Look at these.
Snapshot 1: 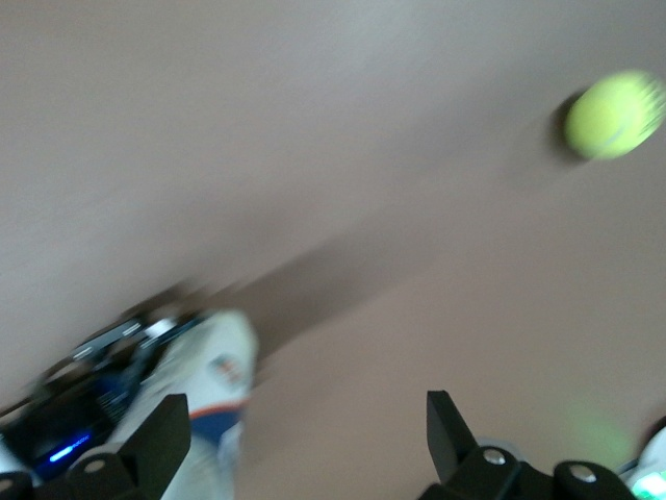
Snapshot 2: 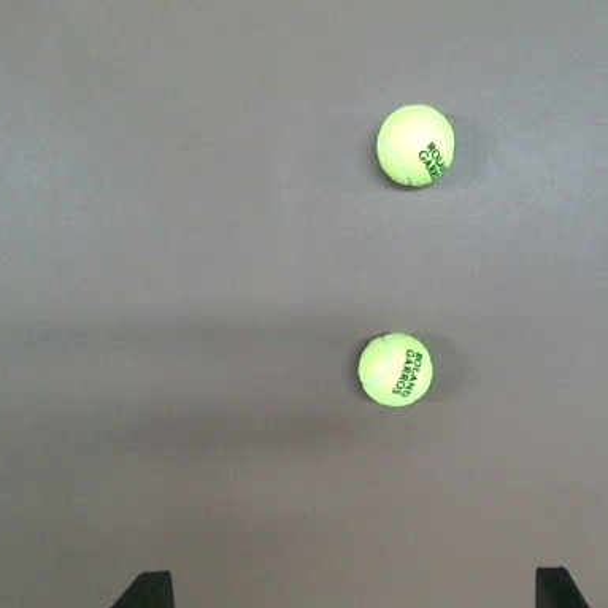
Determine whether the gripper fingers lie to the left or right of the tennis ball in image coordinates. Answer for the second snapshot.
Left
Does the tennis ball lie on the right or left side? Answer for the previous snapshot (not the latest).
Right
